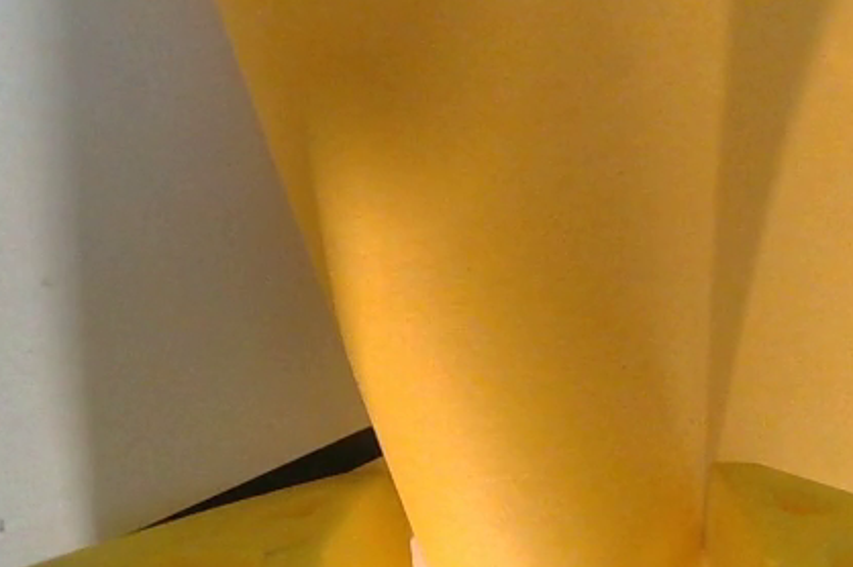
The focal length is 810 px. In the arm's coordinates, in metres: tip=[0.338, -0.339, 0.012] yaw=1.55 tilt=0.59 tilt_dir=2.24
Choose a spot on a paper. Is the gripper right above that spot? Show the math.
Paper: pixel (574, 121)
Where the gripper would land: (541, 500)
Offset right in the picture: about 0.006 m
Offset up in the picture: about 0.043 m
Picture right, in the arm's axes = (cos(yaw), sin(yaw)) = (cos(1.55), sin(1.55)) = (0.021, 1.000)
Picture up, in the arm's axes = (-sin(yaw), cos(yaw)) = (-1.000, 0.021)
Move = offset right * picture right + offset up * picture up = 0.006 * (0.021, 1.000) + 0.043 * (-1.000, 0.021) = (-0.043, 0.007) m
Target = tip + move = (0.338, -0.339) + (-0.043, 0.007) = (0.295, -0.332) m
Distance to move = sqrt((-0.043)^2 + 0.007^2) = 0.044 m
Lined up (within 0.02 m)? 0.044 >= 0.02, so no
